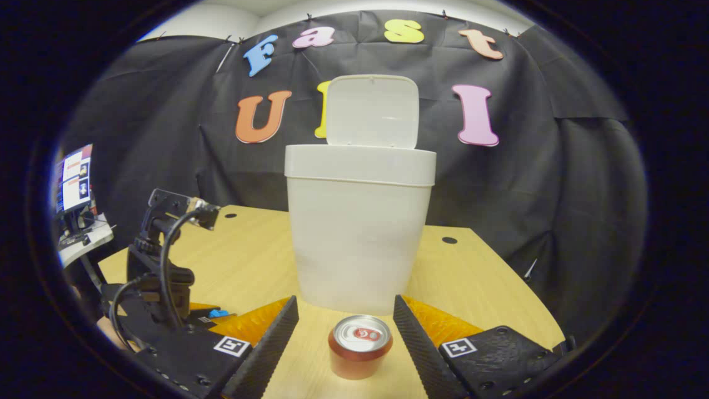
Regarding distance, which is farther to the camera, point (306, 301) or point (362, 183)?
point (306, 301)

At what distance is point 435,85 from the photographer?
63.6 cm

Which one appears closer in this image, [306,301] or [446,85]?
[306,301]

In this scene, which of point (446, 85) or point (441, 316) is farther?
point (446, 85)

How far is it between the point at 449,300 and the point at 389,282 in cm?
17.6

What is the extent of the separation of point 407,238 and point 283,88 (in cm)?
93.9

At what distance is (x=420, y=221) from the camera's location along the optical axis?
242mm

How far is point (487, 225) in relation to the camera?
2.273 feet

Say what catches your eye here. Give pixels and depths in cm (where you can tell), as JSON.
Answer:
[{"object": "can", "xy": [359, 346]}, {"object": "paper", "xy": [217, 312]}, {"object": "monitor", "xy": [75, 185]}, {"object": "bin", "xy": [359, 231], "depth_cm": 24.8}]

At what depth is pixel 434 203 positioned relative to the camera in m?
0.74

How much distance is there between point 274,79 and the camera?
30.27 inches

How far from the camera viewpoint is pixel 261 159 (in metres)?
0.83

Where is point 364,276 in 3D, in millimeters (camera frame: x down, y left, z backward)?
(123, -14, -265)

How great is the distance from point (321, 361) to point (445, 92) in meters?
0.96

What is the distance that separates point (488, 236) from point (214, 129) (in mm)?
1488

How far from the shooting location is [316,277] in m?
0.28

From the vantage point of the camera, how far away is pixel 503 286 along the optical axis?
1.074ft

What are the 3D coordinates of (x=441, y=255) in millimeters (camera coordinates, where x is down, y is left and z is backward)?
(177, -249, -509)
